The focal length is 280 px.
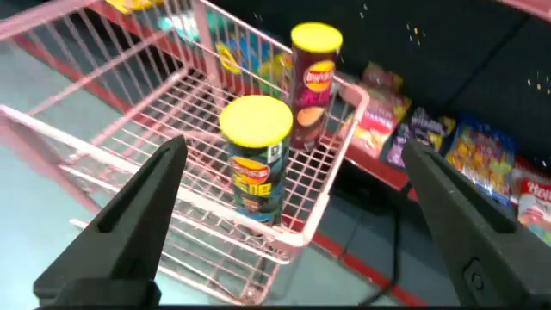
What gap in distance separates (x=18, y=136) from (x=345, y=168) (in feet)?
3.084

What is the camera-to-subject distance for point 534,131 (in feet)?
2.400

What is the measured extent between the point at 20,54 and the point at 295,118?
68.86 inches

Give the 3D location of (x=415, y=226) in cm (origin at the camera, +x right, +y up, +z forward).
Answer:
(51.5, -25.4, 104.7)

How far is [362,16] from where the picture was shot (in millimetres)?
759

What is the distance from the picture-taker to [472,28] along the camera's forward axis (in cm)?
65.5

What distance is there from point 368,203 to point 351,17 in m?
0.637

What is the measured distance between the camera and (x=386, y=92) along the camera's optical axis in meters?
0.810

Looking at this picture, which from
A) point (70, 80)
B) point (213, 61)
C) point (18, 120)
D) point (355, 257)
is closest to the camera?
point (18, 120)

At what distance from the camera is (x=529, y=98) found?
689 mm

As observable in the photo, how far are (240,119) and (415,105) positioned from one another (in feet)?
2.295

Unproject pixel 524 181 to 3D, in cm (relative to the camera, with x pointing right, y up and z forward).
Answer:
(58.9, -5.6, 66.8)

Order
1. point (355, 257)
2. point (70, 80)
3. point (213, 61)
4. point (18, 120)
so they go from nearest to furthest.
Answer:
point (18, 120) → point (213, 61) → point (355, 257) → point (70, 80)

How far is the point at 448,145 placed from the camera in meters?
0.719

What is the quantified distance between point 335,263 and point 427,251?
0.334m

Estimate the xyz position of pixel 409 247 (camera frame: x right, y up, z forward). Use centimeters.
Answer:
(47.5, -32.2, 100.8)

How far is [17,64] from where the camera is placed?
1.413 metres

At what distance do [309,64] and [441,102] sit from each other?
594 millimetres

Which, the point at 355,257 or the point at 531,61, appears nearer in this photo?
the point at 531,61

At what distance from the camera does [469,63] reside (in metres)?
0.703

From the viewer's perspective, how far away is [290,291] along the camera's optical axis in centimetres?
96.0

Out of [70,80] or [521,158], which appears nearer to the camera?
[521,158]

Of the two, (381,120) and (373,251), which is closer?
(381,120)
